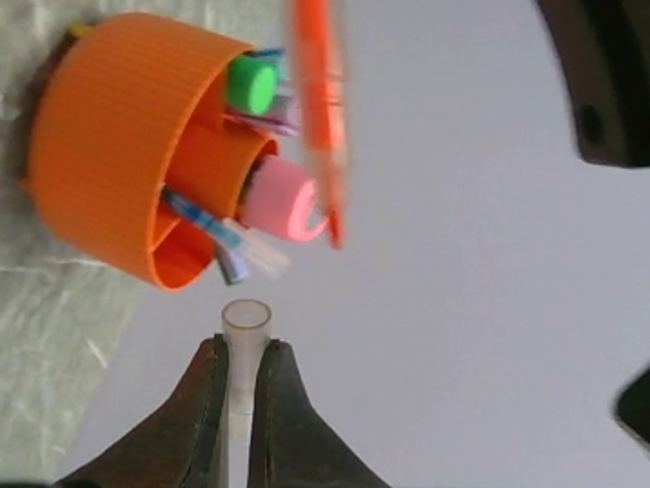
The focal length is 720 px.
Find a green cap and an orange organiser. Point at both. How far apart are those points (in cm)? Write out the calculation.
Green cap: pixel (251, 82), depth: about 35.9 cm
Orange organiser: pixel (131, 122), depth: about 34.9 cm
Difference across the image: about 6.2 cm
Depth difference = 35.9 - 34.9 = 1.0 cm
Straight-line distance = sqrt(difference across the image^2 + depth difference^2) = sqrt(6.2^2 + 1.0^2) = 6.3 cm
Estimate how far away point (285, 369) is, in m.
0.122
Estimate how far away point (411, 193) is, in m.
0.624
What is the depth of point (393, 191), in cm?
62.7
